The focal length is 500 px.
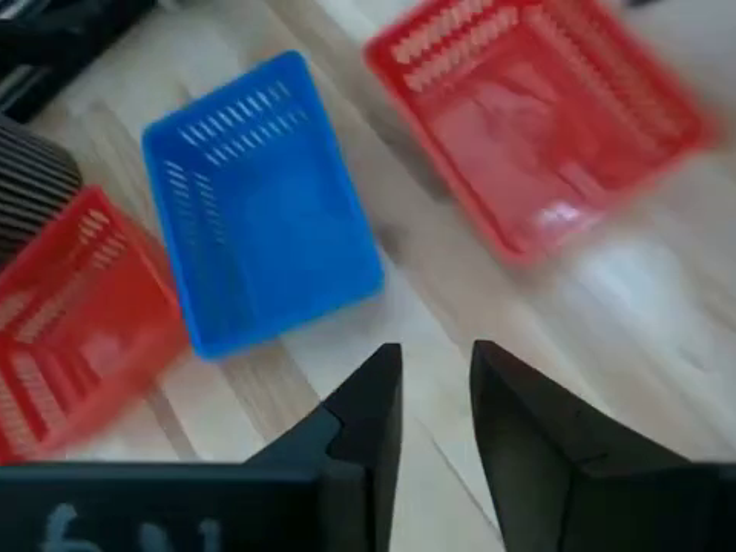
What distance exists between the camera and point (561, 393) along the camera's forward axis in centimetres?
7.7

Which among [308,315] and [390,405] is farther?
[308,315]

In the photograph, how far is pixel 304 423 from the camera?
6.9 cm

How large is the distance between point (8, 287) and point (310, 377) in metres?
0.222

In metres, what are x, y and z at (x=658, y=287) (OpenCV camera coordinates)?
(0.160, 0.006, 0.266)

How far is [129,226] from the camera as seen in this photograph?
34.5cm

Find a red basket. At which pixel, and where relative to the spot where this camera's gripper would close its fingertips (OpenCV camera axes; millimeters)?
(538,108), offset (91, -123, 195)

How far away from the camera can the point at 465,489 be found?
10.80 inches

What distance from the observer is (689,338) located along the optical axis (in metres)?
0.257

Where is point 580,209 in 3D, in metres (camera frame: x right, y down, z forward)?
(0.124, -0.039, 0.285)

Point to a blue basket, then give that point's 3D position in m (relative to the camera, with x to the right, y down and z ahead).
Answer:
[264, 201], at (-0.071, -0.051, 0.346)

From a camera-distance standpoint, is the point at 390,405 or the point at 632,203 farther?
the point at 632,203

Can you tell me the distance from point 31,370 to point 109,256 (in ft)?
0.329

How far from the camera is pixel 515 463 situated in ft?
0.256

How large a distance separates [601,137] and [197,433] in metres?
0.314

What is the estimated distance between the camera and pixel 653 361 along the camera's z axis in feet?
0.851

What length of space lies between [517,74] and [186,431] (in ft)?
1.037

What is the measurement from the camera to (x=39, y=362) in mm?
374
